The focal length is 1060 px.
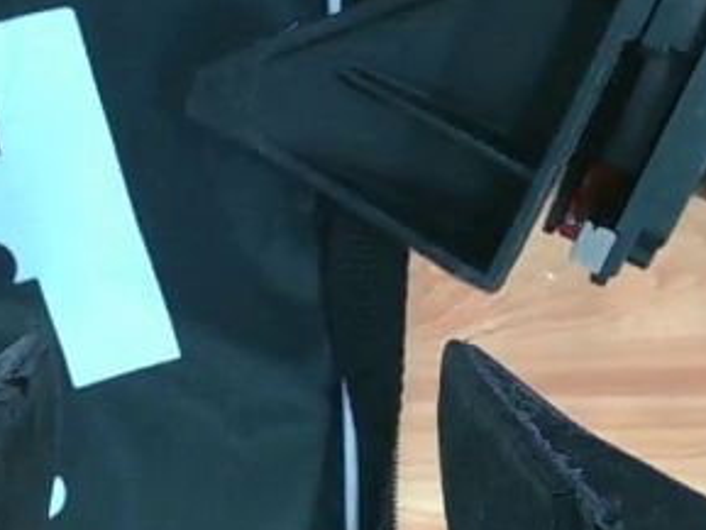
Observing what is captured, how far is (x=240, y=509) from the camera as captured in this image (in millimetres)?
288

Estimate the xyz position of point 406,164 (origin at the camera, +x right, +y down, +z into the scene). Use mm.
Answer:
(10, -21, 217)

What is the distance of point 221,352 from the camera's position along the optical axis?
0.927ft

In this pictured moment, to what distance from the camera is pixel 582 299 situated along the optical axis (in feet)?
1.117

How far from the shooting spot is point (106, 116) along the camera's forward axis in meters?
0.265

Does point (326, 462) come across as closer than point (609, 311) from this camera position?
Yes

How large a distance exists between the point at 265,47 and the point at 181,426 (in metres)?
0.111

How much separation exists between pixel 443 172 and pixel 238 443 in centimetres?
10.9

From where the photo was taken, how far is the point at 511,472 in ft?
0.355

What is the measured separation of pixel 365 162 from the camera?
8.68 inches

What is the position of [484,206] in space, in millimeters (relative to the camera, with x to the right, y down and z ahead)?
(26, -12, 213)

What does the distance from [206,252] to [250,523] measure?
0.247 ft

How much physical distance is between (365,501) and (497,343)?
64mm

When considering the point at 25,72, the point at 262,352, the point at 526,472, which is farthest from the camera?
the point at 262,352

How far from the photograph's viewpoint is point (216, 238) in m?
0.280

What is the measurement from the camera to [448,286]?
1.046 feet

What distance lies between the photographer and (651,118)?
203 millimetres

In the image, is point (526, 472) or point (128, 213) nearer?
point (526, 472)

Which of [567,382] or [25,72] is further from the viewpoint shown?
[567,382]

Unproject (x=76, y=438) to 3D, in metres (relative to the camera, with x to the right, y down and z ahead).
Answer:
(-0.072, 0.045, 0.268)

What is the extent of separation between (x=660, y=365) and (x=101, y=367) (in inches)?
7.34

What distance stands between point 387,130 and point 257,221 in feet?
0.251

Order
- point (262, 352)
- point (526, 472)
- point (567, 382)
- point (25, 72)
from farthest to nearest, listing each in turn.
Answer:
1. point (567, 382)
2. point (262, 352)
3. point (25, 72)
4. point (526, 472)
